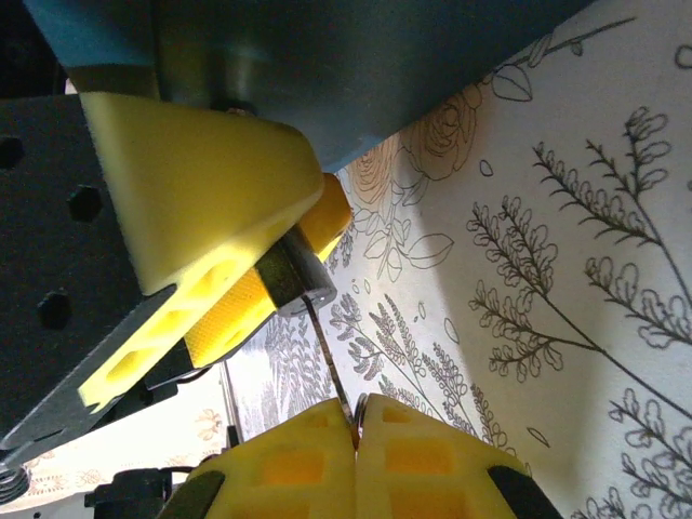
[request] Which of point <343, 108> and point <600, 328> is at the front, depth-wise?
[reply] point <600, 328>
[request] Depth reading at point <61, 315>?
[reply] 66mm
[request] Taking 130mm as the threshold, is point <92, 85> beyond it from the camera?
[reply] no
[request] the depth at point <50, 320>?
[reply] 66mm
